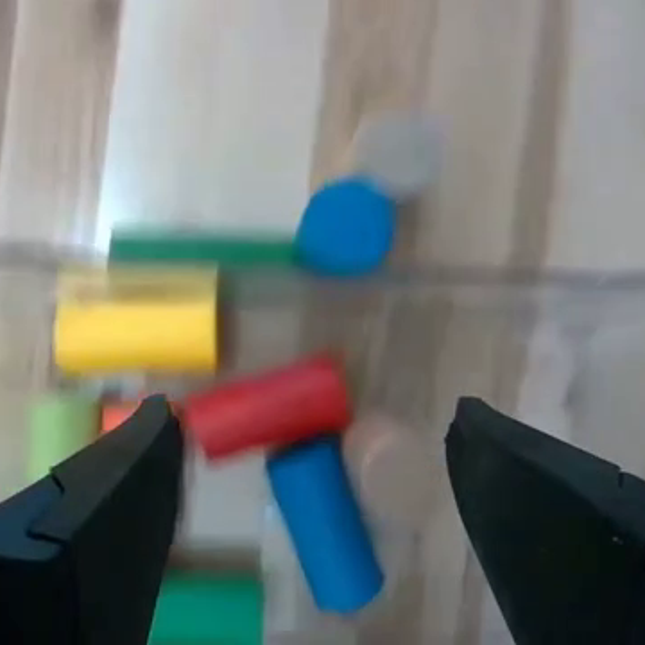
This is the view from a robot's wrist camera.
If a tool must reach the red cylinder near 266,407 from the side not facing the yellow cylinder near 135,332, is that left or right, from the camera's view?
right
Would shifting the yellow cylinder near 135,332 a little to the left in the picture bring it closer to the red cylinder near 266,407 there?
no
If you slide a sheet of paper down over the printed photo from its top edge, which of the blue cylinder near 323,525 or the red cylinder near 266,407 gets hidden first?
the red cylinder
Which of the blue cylinder near 323,525 or the yellow cylinder near 135,332 survives longer if the picture is cropped downward from its top?
the blue cylinder
